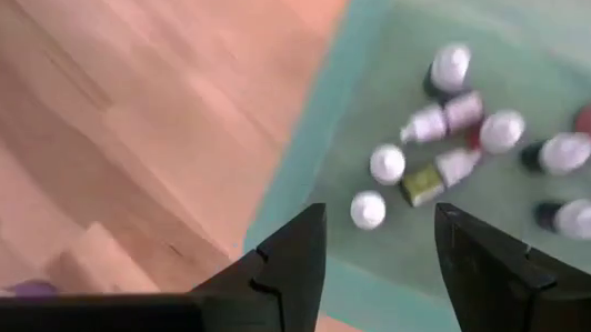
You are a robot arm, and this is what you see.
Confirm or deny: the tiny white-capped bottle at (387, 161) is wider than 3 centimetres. No
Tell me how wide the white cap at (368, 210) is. 2 centimetres
